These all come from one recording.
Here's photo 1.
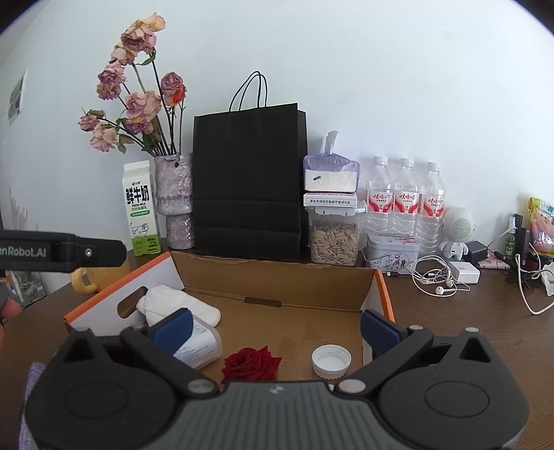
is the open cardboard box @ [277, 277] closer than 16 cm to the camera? no
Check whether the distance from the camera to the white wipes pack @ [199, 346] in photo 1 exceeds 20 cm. yes
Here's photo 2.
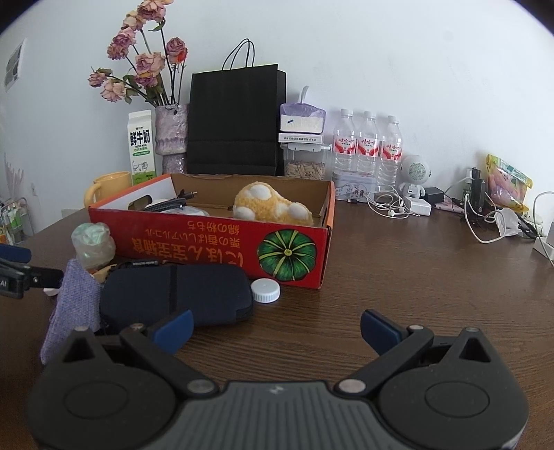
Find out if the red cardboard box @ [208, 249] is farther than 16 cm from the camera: yes
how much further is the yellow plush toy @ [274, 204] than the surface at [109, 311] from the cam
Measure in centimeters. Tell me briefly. 12.3 cm farther.
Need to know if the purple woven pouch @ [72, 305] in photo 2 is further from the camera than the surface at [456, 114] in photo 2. no
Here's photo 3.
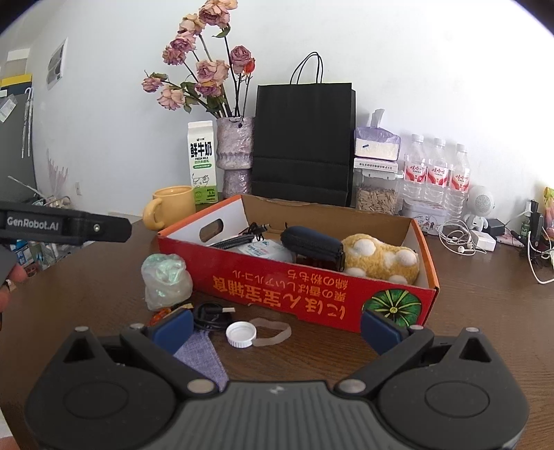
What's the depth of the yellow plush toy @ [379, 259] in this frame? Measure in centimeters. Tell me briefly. Depth: 27.1 cm.
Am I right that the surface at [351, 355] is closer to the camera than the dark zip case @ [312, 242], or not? yes
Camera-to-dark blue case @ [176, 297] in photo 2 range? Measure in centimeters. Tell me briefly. It's roughly 20.2 cm from the lens.
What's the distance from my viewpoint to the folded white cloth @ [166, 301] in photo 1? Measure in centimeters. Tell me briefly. Maybe 32.7 cm.
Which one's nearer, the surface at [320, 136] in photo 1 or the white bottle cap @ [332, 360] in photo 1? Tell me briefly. It's the white bottle cap @ [332, 360] in photo 1.
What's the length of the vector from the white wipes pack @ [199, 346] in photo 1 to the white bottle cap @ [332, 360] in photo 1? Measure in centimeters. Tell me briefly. 13.6 cm or so.
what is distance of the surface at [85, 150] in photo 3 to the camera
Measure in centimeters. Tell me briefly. Roughly 110.1 cm.
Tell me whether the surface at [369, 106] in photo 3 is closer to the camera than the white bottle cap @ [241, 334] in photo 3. no
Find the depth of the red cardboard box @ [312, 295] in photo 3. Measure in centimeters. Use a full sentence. The camera is 25.2 cm from the red cardboard box @ [312, 295] in photo 3.
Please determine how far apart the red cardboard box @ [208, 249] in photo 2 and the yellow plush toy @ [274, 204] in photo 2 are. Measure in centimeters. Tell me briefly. Looks like 9.3 cm.
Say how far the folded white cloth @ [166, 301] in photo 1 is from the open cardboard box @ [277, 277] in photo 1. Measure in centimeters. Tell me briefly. Best guess: 16.1 cm.
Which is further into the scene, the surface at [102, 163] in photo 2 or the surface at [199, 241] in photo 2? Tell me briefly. The surface at [102, 163] in photo 2 lies farther out.
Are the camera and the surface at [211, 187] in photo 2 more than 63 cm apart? no
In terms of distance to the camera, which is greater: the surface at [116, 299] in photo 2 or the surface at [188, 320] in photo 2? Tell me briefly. That would be the surface at [116, 299] in photo 2.
